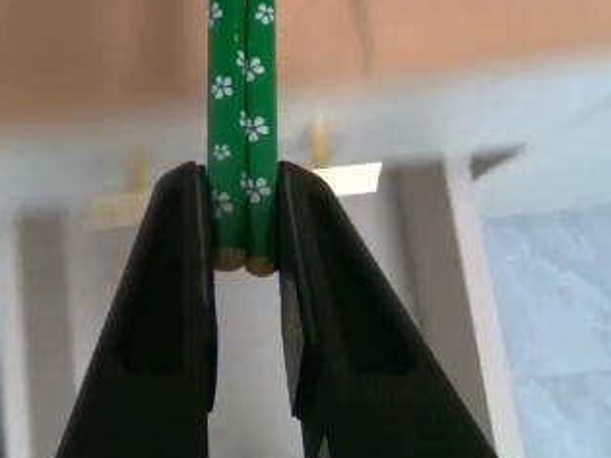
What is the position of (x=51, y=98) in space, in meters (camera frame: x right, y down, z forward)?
(-0.083, -0.043, 0.196)

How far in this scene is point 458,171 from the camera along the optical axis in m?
0.477

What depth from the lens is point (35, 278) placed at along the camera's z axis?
456mm

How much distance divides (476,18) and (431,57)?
0.019 metres

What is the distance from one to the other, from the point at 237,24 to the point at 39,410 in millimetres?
393

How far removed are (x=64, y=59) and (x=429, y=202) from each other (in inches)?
14.53

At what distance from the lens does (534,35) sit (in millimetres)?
215

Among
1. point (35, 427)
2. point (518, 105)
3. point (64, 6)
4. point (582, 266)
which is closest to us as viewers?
point (64, 6)

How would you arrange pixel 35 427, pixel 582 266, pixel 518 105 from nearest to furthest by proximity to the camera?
pixel 518 105
pixel 35 427
pixel 582 266

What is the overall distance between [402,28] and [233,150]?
9.0 centimetres

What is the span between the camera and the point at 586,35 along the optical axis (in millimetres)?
218

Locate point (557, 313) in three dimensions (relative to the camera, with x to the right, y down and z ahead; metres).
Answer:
(0.339, 0.114, 0.948)

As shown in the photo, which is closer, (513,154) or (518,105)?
(518,105)

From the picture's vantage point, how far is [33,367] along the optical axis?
443mm

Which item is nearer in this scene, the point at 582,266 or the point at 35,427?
the point at 35,427

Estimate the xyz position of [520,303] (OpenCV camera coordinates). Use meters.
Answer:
(0.292, 0.102, 0.949)

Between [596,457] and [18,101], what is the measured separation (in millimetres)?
948

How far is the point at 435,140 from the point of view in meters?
0.370

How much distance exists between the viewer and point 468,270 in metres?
0.476

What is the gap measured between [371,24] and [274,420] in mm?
440

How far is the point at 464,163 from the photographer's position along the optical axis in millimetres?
478

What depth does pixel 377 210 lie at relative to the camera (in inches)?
23.43

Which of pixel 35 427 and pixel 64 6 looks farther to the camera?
pixel 35 427
